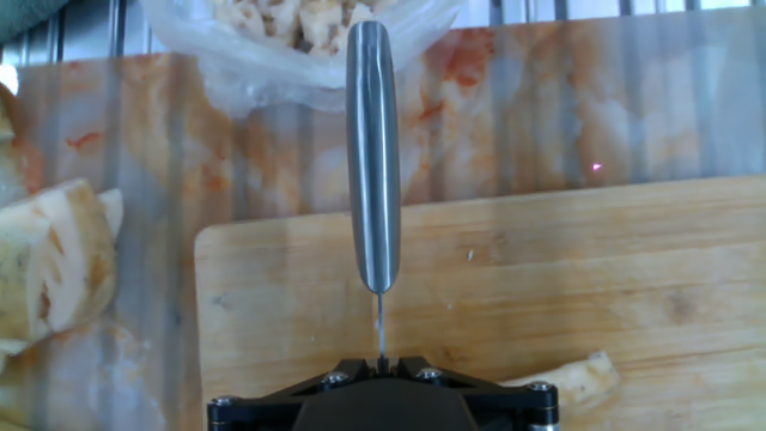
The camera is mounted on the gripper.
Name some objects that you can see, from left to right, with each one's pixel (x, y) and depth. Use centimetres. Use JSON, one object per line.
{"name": "cut bread piece", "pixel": [6, 128], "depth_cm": 33.6}
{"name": "cut bread piece", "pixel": [58, 255], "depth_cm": 29.0}
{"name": "clear plastic bag", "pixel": [242, 73], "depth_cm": 29.6}
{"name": "cut bread piece", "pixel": [584, 384], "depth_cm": 27.7}
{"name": "wooden cutting board", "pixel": [668, 280], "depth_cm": 30.0}

